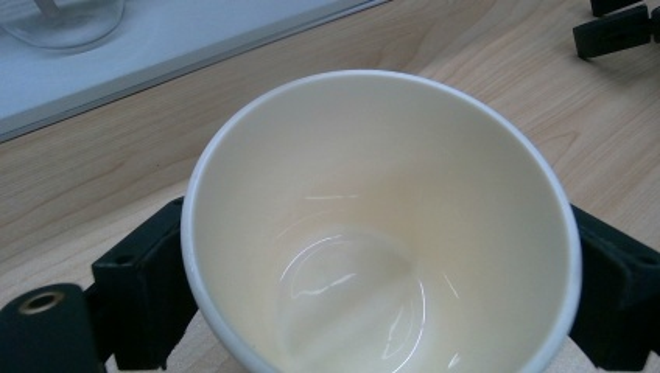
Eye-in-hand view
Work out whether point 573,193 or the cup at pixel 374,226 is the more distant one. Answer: Point 573,193.
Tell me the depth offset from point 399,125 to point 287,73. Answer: 13.8 centimeters.
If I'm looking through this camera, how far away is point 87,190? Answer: 17.6 centimeters.
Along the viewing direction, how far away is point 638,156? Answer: 19.9 centimeters.
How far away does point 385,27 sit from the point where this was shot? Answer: 26.7 centimeters.
